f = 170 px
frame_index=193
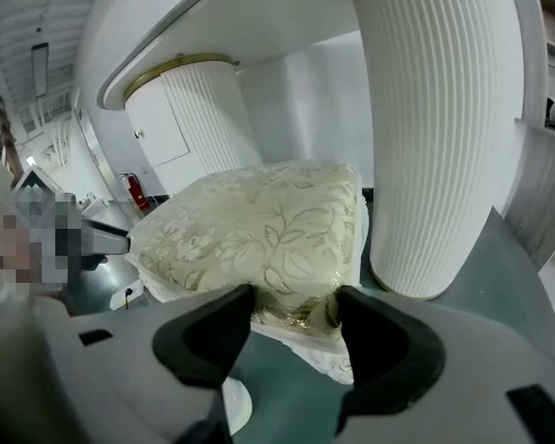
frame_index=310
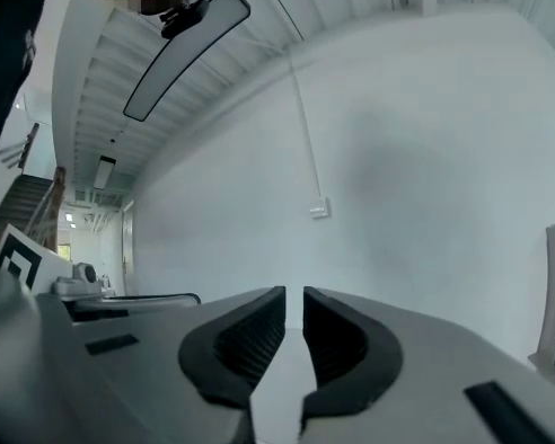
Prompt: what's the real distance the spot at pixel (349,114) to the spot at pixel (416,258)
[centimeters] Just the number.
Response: 79.7

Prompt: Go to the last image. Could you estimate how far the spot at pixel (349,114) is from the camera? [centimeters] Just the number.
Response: 74.8

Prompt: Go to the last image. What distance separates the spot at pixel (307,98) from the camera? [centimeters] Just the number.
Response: 89.1

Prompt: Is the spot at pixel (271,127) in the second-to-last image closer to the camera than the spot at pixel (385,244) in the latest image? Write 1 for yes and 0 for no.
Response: 1

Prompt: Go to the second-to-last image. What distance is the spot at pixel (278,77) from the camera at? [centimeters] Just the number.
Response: 43.0

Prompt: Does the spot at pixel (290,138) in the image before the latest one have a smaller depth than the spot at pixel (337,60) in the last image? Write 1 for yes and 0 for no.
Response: 1

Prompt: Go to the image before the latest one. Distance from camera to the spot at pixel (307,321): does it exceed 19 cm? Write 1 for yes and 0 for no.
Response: 0

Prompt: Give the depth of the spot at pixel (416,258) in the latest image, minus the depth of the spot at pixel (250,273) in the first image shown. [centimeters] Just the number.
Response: 49.2

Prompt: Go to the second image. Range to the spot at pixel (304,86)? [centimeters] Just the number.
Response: 89.7

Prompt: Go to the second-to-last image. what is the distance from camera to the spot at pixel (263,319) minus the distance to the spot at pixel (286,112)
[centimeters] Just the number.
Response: -38.9

